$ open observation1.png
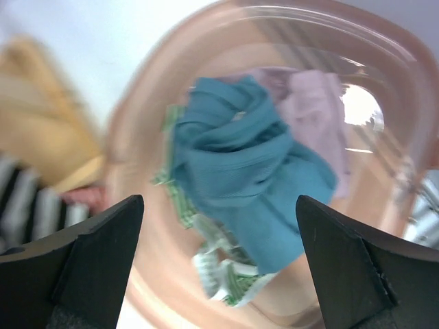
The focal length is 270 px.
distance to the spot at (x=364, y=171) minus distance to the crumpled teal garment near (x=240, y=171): 3.7 inches
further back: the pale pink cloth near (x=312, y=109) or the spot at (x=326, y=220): The pale pink cloth near (x=312, y=109)
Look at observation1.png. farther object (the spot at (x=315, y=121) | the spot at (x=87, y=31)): The spot at (x=87, y=31)
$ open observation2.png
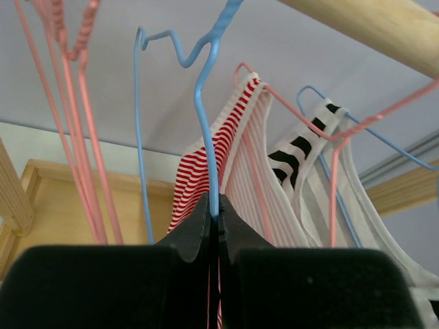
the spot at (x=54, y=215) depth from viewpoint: 20.9 inches
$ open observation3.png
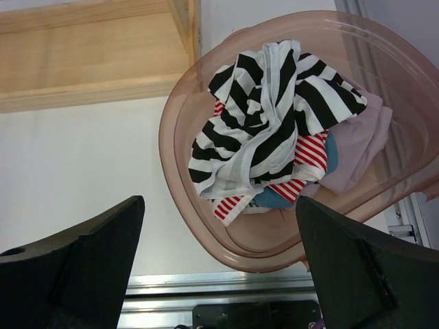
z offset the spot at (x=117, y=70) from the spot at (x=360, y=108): 9.6 inches
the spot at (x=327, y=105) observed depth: 13.4 inches
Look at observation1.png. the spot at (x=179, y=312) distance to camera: 12.8 inches
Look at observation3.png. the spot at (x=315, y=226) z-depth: 4.7 inches
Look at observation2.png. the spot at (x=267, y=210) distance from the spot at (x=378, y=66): 16.3 inches
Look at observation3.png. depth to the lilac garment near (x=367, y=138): 17.3 inches
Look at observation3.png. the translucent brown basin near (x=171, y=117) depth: 16.4 inches
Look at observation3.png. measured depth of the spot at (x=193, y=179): 16.1 inches
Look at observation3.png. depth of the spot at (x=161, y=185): 19.8 inches
